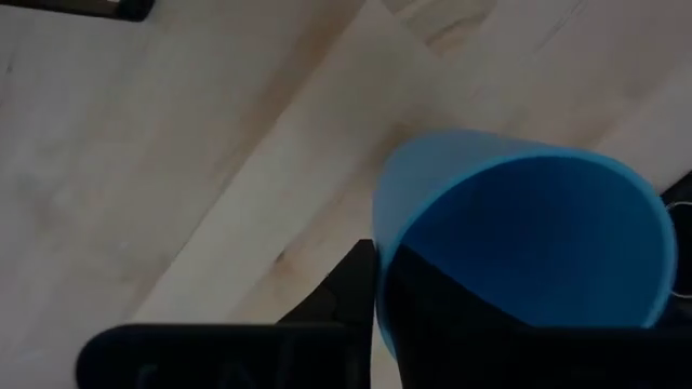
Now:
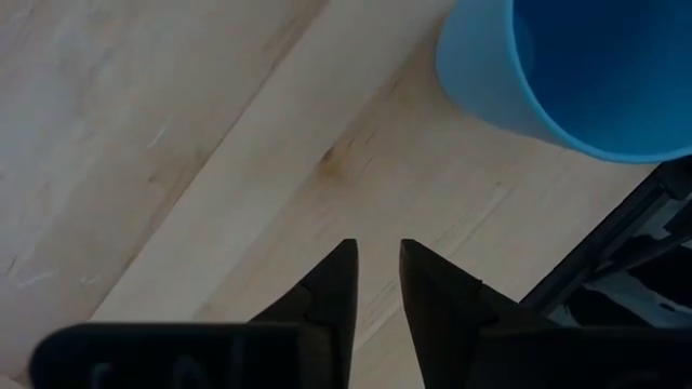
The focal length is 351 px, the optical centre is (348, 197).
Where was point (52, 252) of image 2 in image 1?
[43, 336]
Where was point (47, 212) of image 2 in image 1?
[32, 307]
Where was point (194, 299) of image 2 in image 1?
hidden
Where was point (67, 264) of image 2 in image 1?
[58, 344]
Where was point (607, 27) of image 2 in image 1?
[519, 199]
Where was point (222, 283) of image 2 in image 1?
hidden
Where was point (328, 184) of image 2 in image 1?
[283, 278]
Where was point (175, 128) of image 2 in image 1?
[138, 239]
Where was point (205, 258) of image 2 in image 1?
hidden
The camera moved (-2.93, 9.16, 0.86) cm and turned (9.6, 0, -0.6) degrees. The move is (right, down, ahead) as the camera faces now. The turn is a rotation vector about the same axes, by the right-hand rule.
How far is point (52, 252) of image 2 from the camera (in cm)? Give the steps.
Match in image 1: (43, 336)
Lens distortion: small
Corrected for the turn = (43, 336) rotated by (-9.6, 0, 0.6) degrees = (15, 406)
Disparity in y = 406 - 252 = 154 px
Pixels from centre = 406 - 197 = 209 px
Depth = (focal length * move down - pixels from centre * move ahead) / disparity = (351 * 9.16 - 209 * 0.86) / 154 = (3215.16 - 179.74) / 154 = 3035.42 / 154 = 19.7 cm
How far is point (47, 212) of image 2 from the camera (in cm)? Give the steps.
Match in image 1: (32, 307)
Lens distortion: small
Corrected for the turn = (32, 307) rotated by (-9.6, 0, 0.6) degrees = (8, 372)
Disparity in y = 372 - 212 = 160 px
Pixels from centre = 372 - 197 = 175 px
Depth = (focal length * move down - pixels from centre * move ahead) / disparity = (351 * 9.16 - 175 * 0.86) / 160 = (3215.16 - 150.5) / 160 = 3064.66 / 160 = 19.2 cm
